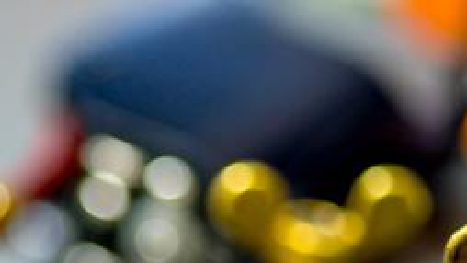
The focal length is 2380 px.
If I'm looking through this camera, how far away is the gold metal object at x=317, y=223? 33.8 cm
